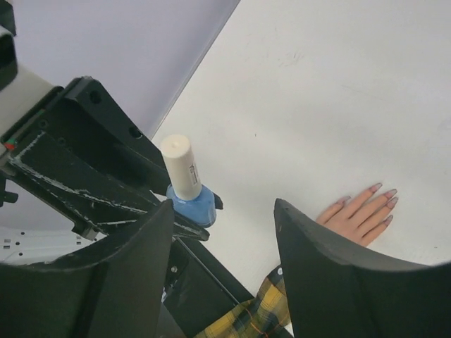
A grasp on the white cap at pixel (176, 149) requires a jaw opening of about 1.4 centimeters.
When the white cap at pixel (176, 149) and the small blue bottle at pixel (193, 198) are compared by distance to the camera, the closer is the white cap.
